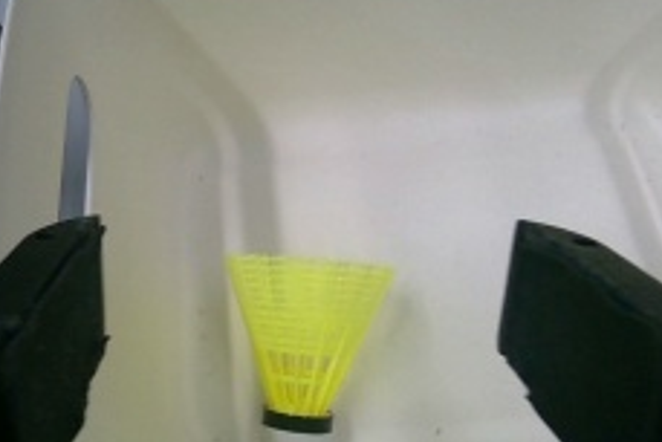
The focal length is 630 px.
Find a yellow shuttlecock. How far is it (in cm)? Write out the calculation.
Position in the image: (304, 330)
Edge pixels: (297, 428), (311, 258)
Apparent span = √((311 − 297)² + (428 − 258)²) = 171 px
Physical span ≈ 6.1 cm
Depth = focal length × physical span / apparent span = 630 × 6.1 / 171 = 22.5 cm
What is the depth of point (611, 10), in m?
0.26
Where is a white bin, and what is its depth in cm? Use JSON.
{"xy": [122, 39], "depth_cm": 22.7}
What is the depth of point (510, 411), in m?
0.24
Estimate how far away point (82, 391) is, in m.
0.09
